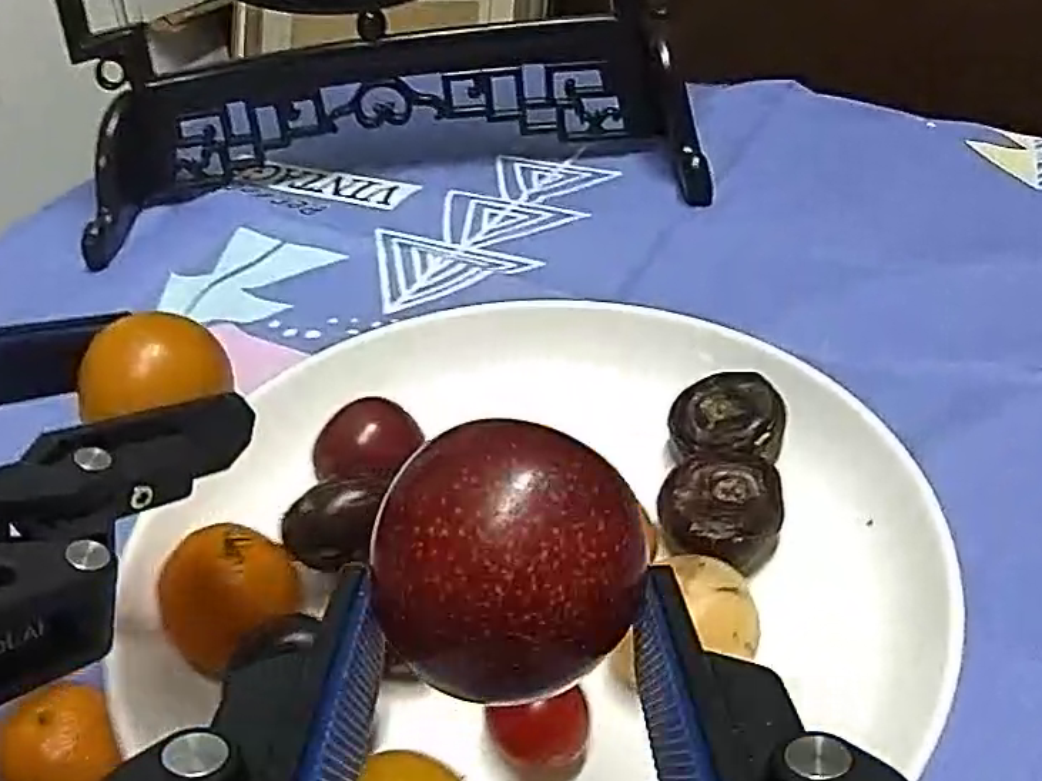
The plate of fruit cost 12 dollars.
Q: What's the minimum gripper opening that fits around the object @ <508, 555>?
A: about 3.5cm
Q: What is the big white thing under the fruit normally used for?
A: It is a plate, normally used for holding or serving food.
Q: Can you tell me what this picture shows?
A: A gripper holds a round, dark red fruit above a white plate of assorted fruit on a blue patterned tablecloth, with another gripper holding an orange fruit at the left.
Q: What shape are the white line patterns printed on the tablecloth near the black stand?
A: Nested triangles
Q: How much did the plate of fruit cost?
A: The plate of fruit cost 12 dollars.
